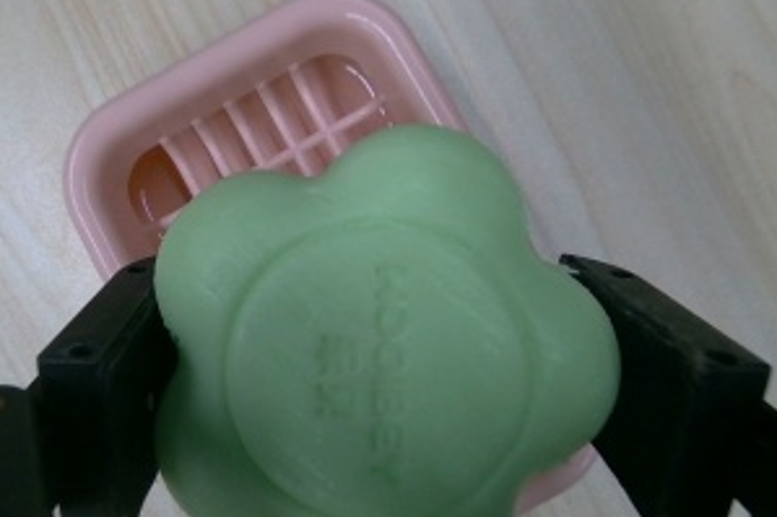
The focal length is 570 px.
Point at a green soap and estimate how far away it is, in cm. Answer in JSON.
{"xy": [396, 378], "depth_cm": 6.6}
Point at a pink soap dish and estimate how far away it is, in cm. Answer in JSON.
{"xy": [320, 76], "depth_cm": 13.1}
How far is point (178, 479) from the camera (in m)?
0.074
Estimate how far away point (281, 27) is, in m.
0.122
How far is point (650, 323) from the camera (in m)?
0.074
